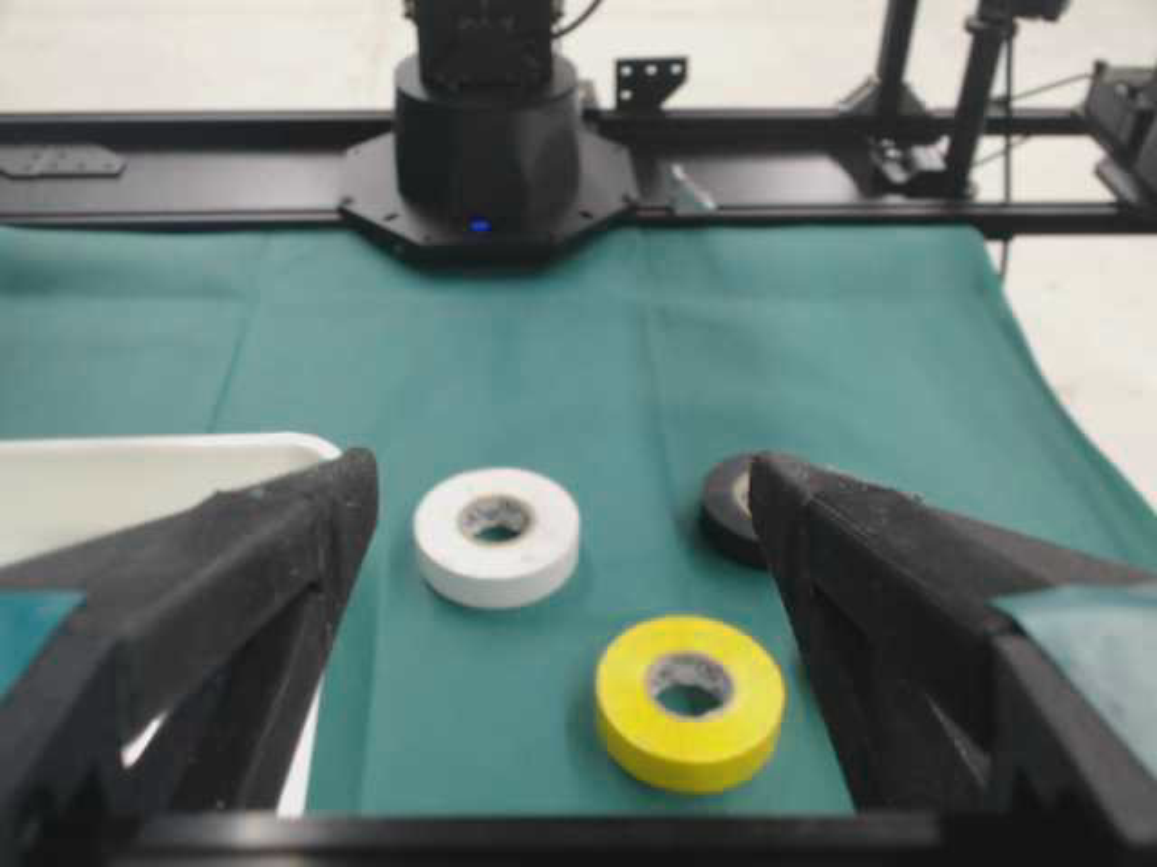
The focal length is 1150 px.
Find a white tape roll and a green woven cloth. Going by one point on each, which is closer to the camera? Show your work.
White tape roll: pixel (496, 531), depth: about 55.4 cm
Green woven cloth: pixel (861, 351), depth: about 68.7 cm
Comparison: 55.4 < 68.7
Closer: white tape roll
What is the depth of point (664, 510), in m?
0.568
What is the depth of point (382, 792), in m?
0.435
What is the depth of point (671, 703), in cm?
47.1
